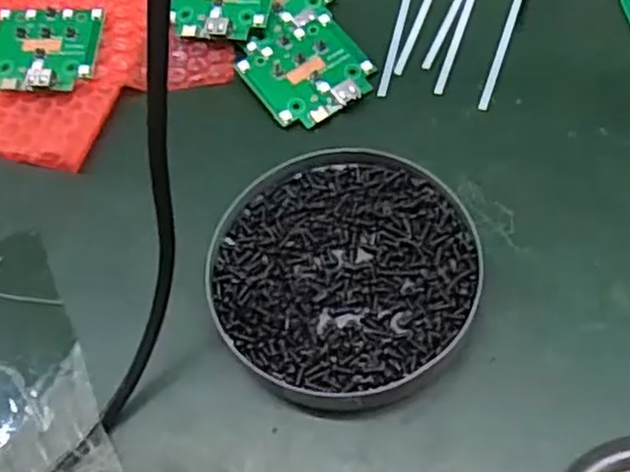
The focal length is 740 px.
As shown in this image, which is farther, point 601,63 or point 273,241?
point 601,63

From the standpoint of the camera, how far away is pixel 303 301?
1.004ft

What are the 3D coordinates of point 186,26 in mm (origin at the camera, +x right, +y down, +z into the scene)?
(-69, -114, 403)

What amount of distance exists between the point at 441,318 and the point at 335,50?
164mm

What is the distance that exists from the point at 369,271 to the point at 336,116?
9.9 centimetres

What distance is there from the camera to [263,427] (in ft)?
0.99

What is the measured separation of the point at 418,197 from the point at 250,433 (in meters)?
0.12

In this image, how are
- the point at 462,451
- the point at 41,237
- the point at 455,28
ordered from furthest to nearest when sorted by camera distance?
1. the point at 455,28
2. the point at 41,237
3. the point at 462,451

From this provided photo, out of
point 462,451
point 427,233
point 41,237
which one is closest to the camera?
point 462,451

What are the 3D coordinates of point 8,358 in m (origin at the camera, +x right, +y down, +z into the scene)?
(-0.132, 0.053, 0.327)

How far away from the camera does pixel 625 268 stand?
317 millimetres

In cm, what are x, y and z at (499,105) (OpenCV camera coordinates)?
(9.2, -6.5, 36.7)

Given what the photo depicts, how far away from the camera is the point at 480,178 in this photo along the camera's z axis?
1.142 ft

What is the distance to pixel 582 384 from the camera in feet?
0.97

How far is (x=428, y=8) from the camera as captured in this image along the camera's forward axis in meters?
0.41

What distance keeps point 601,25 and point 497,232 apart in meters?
0.14

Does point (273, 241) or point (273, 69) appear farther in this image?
point (273, 69)

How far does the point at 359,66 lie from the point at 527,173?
103mm

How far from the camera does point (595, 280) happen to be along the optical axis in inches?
12.42

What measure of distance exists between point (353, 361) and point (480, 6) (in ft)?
0.72

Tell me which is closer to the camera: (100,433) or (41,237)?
(100,433)

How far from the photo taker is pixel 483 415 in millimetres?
292

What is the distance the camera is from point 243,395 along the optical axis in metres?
0.31
